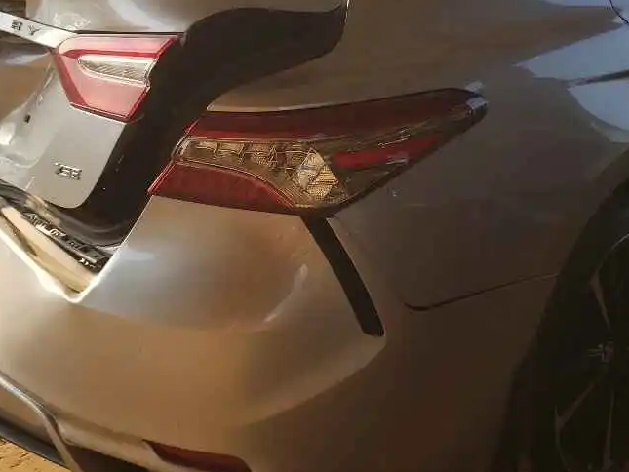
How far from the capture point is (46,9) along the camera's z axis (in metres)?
2.20

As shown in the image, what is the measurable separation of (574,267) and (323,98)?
75 centimetres

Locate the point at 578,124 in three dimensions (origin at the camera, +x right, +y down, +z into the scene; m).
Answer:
(0.54, -0.23, 2.37)

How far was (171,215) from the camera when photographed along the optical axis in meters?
2.04

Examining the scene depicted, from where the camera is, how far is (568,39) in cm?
241

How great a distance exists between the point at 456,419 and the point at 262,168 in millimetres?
661

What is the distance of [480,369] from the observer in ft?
7.47

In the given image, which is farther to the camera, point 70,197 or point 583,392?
point 583,392

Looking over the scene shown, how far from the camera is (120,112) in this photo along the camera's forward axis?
6.83 ft

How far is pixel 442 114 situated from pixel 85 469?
944 millimetres

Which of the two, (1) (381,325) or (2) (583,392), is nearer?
(1) (381,325)

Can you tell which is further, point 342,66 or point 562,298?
point 562,298

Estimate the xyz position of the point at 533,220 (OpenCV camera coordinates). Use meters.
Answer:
(0.43, -0.03, 2.29)

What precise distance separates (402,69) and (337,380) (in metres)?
0.57

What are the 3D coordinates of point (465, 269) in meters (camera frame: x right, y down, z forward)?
(0.28, 0.06, 2.17)

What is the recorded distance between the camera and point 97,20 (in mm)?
2084

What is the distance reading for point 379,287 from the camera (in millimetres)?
2042

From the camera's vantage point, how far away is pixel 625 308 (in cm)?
275

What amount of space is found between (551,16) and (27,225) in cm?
114

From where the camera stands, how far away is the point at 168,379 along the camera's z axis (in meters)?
2.06

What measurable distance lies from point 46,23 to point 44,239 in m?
0.41
